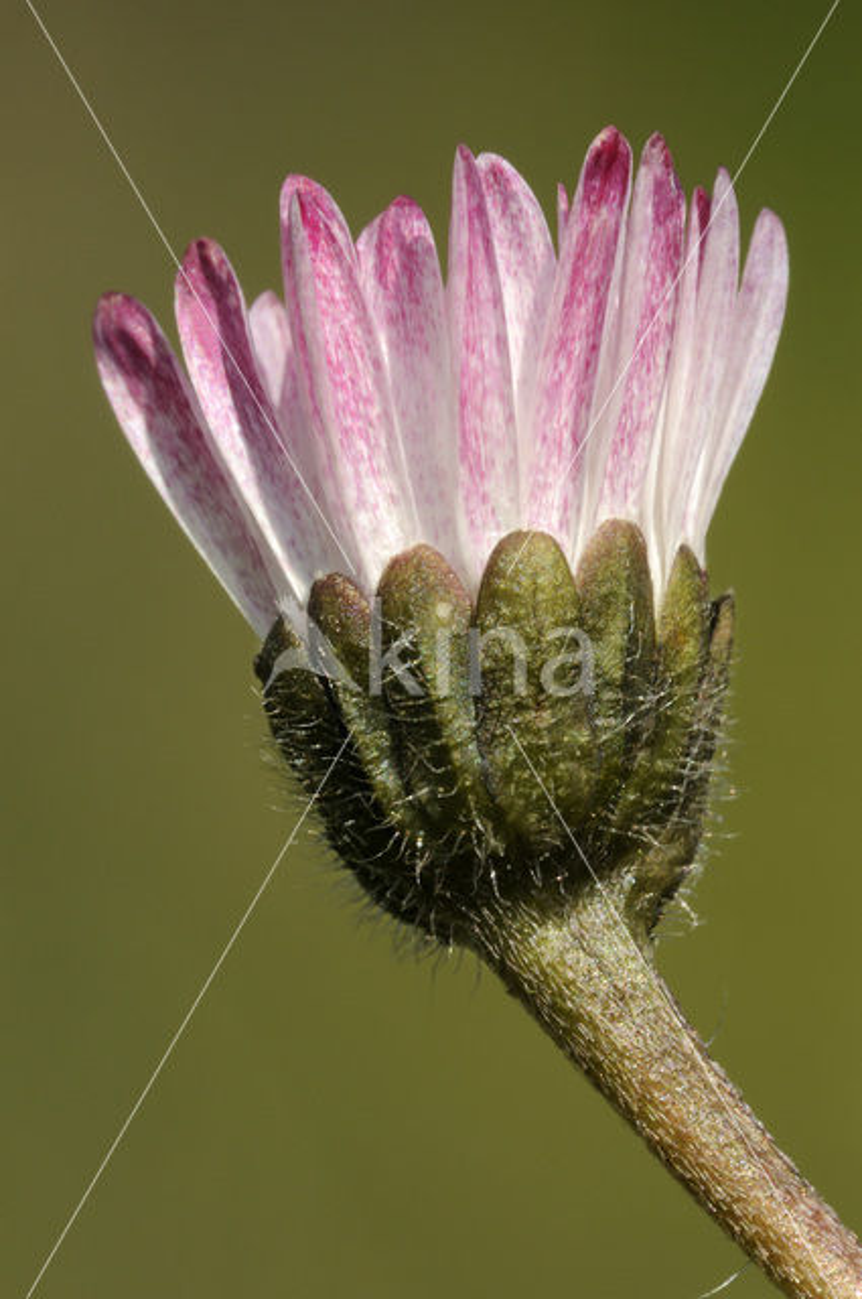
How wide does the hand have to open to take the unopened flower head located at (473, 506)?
0.5 inches
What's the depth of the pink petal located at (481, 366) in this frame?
1.6 inches
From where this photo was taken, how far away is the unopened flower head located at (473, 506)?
1.7 inches
